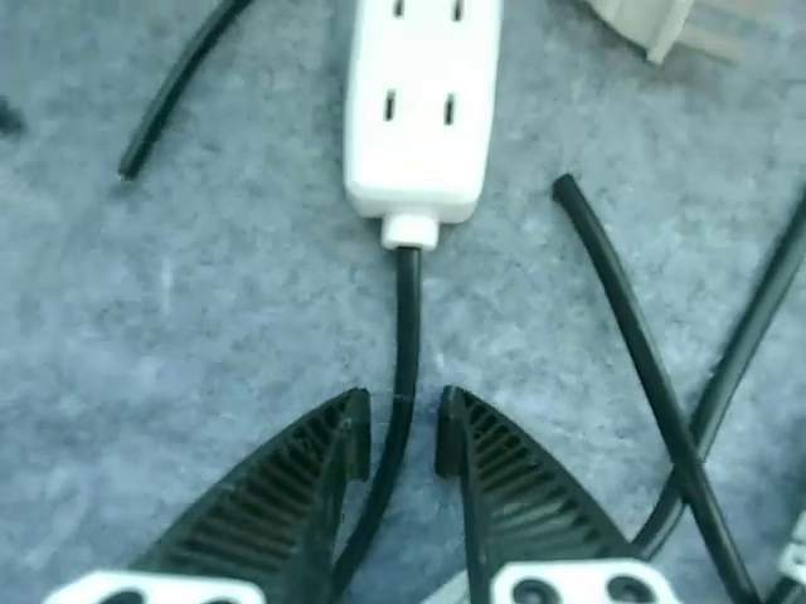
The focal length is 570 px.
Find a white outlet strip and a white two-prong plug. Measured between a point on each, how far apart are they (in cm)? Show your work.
White outlet strip: at (416, 113), depth ≈ 12.9 cm
White two-prong plug: at (655, 24), depth ≈ 14.7 cm
Difference in the image plane ≈ 6.8 cm
Depth difference = 14.7 - 12.9 = 1.8 cm
Distance = sqrt(difference in the image plane^2 + depth difference^2) = sqrt(6.8^2 + 1.8^2) = 7.0 cm
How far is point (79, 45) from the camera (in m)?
0.142
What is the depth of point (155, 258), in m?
0.132
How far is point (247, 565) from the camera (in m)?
0.080
